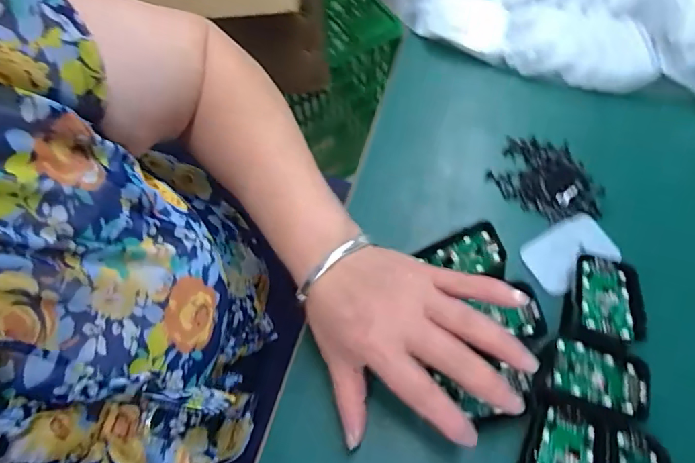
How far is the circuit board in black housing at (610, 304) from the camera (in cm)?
34.1
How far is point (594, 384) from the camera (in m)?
0.307
